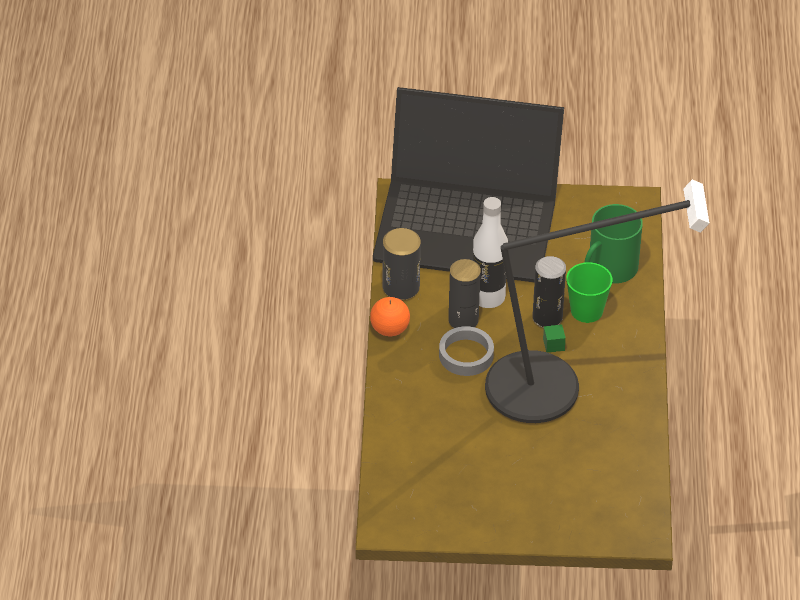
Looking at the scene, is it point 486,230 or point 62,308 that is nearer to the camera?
point 486,230

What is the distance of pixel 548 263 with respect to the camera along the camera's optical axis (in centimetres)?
525.6

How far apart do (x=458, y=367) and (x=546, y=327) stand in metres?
0.175

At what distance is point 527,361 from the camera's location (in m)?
5.172

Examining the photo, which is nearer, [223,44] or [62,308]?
[62,308]

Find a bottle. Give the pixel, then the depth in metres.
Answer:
[490,255], 5.269 metres

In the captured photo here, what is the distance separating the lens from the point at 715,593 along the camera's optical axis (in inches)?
224.51

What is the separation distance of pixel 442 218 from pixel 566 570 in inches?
29.08

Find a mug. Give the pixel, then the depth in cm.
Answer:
[616,243], 533.6 cm

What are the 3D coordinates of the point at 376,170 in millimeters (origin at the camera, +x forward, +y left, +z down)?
(6478, 50, -276)

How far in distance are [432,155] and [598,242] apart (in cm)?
38.0

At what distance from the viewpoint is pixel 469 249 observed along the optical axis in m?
5.448

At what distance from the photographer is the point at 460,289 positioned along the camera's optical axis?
17.215ft

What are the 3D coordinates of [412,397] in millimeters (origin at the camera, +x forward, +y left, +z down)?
(5219, -21, 168)

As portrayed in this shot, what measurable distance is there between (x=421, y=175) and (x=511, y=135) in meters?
0.188

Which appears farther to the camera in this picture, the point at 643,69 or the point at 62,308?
the point at 643,69

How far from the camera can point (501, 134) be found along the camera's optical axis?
5.489 metres

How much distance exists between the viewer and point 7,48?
22.096ft

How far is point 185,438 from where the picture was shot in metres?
5.955
